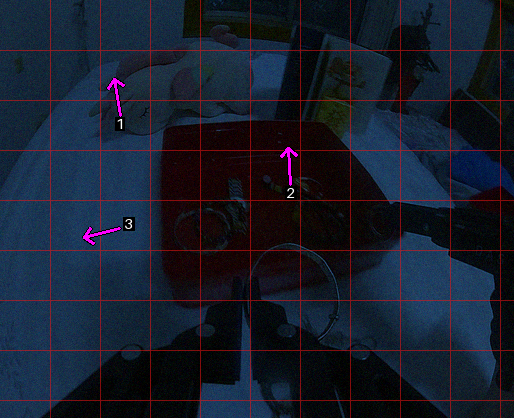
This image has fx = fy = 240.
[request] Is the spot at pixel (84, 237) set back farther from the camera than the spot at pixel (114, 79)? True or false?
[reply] False.
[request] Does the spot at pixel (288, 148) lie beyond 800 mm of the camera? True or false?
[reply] False.
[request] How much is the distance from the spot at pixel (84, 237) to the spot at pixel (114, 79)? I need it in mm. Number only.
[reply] 282
